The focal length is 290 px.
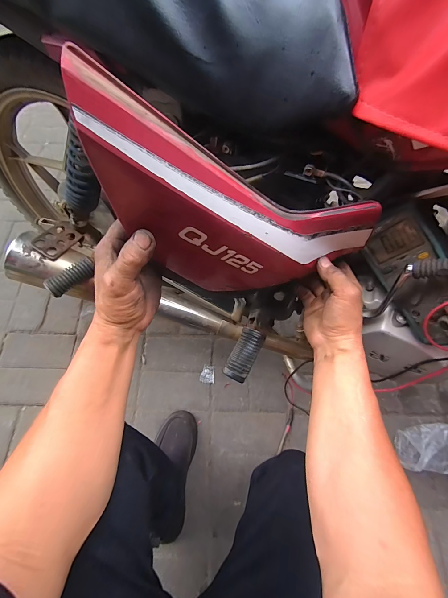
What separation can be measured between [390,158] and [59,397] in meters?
0.404

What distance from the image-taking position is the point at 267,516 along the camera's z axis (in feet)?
1.571

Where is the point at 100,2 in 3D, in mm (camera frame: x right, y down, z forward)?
(-115, -278, 272)

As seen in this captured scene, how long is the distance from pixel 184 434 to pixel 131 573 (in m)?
0.363

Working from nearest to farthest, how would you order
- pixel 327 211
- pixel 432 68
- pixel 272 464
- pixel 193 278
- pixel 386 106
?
1. pixel 432 68
2. pixel 386 106
3. pixel 327 211
4. pixel 272 464
5. pixel 193 278

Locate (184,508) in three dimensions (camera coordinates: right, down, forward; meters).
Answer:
(-0.088, 0.472, 0.675)

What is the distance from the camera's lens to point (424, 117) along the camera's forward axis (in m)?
0.239

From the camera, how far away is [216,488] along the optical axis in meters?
0.703

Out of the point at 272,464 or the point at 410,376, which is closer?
the point at 410,376

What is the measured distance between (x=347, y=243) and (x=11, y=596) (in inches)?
17.35

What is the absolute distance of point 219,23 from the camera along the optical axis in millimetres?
268

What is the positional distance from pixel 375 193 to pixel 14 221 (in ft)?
3.706

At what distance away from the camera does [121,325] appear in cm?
29.5

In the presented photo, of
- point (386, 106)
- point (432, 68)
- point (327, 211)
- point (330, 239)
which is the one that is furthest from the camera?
point (330, 239)

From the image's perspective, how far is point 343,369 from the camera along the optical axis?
0.329m

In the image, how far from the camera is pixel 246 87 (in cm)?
28.6

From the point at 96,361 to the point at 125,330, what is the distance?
0.131ft

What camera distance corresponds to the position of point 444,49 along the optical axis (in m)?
0.216

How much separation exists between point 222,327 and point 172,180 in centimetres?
40.4

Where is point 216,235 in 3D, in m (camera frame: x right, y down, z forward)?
(-0.007, -0.060, 0.276)

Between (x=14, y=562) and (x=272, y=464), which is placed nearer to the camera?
(x=14, y=562)

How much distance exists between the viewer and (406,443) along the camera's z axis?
0.711 m

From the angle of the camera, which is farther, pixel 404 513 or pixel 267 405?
pixel 267 405
